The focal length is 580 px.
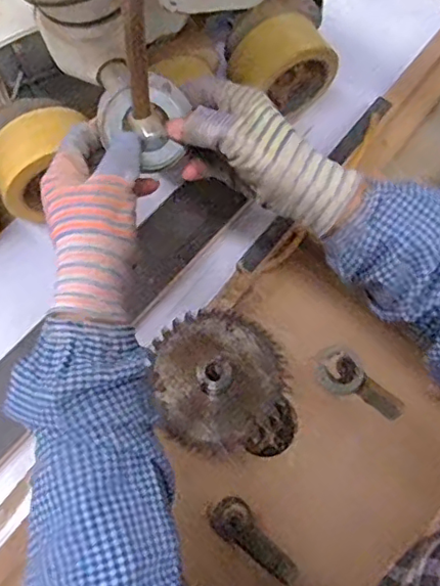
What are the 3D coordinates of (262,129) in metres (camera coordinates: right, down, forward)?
(0.028, -0.110, 0.381)

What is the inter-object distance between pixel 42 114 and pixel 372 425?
0.46 m

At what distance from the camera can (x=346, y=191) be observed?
1.292 ft

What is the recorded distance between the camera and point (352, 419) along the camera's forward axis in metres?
0.59

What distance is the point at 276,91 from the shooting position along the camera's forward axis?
25.99 inches

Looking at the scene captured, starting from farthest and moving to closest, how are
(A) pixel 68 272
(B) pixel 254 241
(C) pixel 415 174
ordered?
(C) pixel 415 174
(B) pixel 254 241
(A) pixel 68 272

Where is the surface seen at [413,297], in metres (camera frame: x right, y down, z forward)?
(0.131, 0.002, 0.403)

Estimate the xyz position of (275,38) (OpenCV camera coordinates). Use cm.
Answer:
(6.2, -28.6, 63.3)

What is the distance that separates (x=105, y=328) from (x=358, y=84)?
0.53m

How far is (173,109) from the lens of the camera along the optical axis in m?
0.41

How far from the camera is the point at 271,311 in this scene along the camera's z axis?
2.017 ft

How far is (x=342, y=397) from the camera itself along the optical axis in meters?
0.60

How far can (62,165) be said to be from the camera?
1.208ft

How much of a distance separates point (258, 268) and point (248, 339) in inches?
2.99

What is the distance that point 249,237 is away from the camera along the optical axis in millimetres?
614

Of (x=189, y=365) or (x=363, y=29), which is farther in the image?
(x=363, y=29)

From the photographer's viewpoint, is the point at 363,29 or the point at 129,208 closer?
the point at 129,208

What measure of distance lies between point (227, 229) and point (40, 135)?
0.719ft

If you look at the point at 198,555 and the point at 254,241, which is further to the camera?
the point at 254,241

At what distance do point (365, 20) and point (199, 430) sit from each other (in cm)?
55.1

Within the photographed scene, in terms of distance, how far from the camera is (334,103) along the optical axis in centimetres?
70.4

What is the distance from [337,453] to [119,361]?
0.31m

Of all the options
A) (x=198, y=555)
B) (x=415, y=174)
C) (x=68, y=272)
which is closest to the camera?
(x=68, y=272)
